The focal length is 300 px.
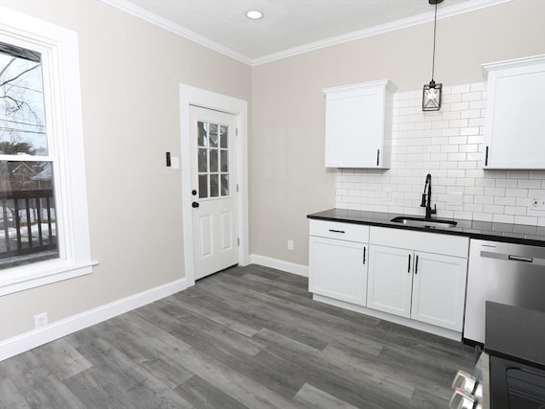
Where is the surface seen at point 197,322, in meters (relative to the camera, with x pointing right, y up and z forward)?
(-0.68, -1.08, 2.80)

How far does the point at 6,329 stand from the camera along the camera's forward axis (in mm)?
2310

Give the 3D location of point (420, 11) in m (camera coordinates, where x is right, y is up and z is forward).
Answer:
(1.41, 1.83, 2.82)

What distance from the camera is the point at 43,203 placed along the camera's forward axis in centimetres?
255

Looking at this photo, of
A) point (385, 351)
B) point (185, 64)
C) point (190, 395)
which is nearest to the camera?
point (190, 395)

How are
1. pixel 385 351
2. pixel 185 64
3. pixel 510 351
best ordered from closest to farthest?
pixel 510 351, pixel 385 351, pixel 185 64

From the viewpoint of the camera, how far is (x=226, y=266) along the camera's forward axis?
419 centimetres

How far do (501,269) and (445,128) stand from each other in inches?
54.7

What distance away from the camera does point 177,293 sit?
3438 mm

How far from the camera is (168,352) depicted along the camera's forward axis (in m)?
2.36

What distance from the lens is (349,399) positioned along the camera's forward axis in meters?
1.83

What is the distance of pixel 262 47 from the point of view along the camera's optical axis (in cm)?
375

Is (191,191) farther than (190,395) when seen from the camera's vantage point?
Yes

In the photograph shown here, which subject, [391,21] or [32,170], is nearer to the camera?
[32,170]

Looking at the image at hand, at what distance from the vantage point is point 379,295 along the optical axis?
2.73 m

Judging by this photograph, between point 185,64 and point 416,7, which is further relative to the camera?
point 185,64

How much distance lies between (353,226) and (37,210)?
8.80 ft

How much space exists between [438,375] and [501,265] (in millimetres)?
907

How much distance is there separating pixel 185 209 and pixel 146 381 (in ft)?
6.08

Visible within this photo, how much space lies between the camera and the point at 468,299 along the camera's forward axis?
7.52ft

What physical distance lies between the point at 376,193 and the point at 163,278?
2.51 metres

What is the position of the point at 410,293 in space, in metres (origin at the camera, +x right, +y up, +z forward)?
(1.19, -0.77, 2.56)

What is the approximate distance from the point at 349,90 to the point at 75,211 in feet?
9.01
